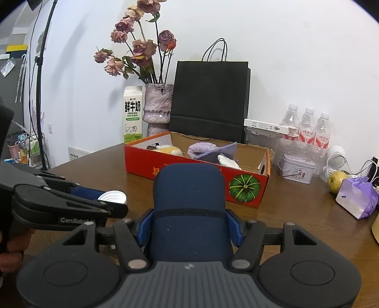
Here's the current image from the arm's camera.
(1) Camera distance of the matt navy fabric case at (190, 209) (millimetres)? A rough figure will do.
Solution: approx. 113 millimeters
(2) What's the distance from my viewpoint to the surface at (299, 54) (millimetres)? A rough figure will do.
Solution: approx. 429 millimeters
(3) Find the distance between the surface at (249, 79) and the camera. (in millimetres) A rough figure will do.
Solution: approx. 501 millimeters
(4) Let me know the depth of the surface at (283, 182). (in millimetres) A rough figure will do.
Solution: approx. 443 millimeters
